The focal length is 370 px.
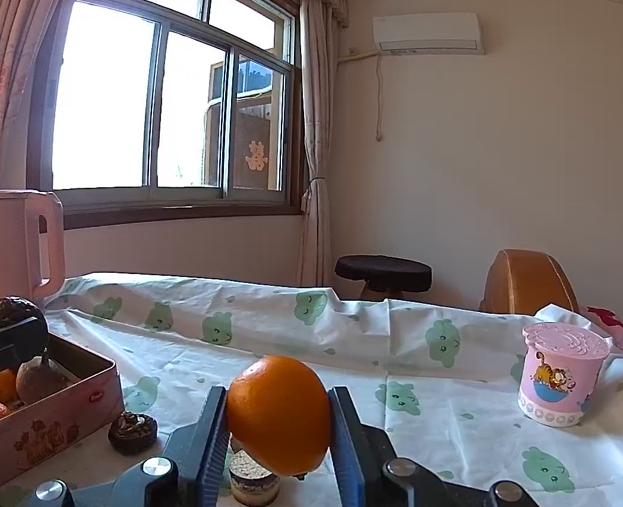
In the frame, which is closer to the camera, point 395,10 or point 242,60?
point 242,60

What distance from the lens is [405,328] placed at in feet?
1.42

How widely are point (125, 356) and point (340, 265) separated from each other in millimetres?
1871

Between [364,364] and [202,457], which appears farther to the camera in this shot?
[364,364]

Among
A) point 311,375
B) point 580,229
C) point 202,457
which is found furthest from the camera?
point 580,229

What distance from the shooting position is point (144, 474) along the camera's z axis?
6.4cm

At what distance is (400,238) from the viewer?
2532 millimetres

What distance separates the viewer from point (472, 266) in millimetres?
2308

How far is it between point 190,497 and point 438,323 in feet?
1.36

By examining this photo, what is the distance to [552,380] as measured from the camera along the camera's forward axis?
0.923 feet

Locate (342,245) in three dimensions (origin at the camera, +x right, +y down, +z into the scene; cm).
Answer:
(23.5, -6.4, 272.2)

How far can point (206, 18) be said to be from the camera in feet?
5.42

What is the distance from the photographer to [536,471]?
0.715 feet

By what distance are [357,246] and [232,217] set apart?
1.06 m

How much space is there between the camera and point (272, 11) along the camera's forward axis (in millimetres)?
2219

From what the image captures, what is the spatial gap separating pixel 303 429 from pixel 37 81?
1449 mm

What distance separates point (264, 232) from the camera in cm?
221.5

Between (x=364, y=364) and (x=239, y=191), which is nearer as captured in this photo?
(x=364, y=364)

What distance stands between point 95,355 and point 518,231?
2446mm

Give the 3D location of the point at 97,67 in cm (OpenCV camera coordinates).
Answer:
(-87.8, -84.0, 122.2)

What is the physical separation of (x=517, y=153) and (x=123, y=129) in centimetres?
229.3

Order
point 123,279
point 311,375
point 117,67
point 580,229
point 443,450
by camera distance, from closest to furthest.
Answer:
point 311,375 < point 443,450 < point 123,279 < point 117,67 < point 580,229

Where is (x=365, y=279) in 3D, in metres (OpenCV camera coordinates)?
(0.316, 0.145, 2.114)
